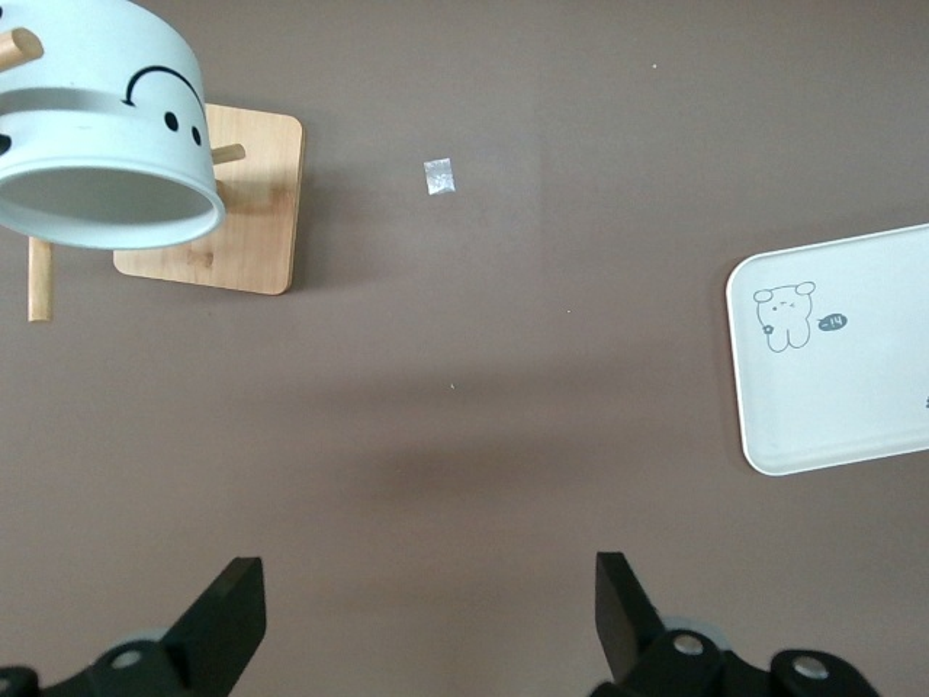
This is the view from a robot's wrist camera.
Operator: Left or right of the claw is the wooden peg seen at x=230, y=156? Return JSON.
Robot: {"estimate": "left"}
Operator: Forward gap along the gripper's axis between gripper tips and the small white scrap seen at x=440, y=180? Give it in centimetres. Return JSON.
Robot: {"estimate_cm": 36.9}
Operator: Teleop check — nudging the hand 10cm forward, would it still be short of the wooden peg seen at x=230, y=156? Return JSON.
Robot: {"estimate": true}
